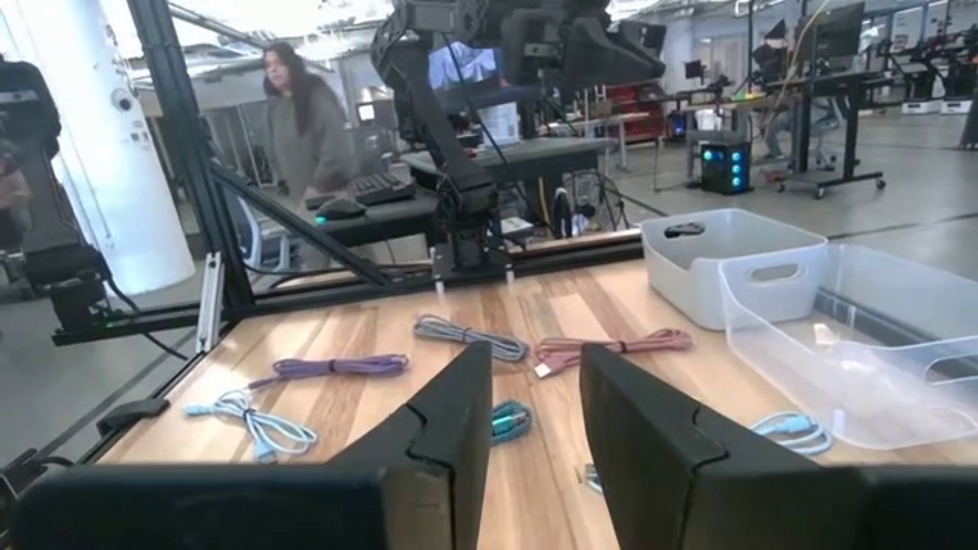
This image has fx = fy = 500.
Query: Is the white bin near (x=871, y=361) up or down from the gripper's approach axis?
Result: down
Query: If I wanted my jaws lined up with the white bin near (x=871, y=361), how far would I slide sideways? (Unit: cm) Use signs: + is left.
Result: -23.3
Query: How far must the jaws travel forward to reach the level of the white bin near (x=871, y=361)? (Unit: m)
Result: 0.188
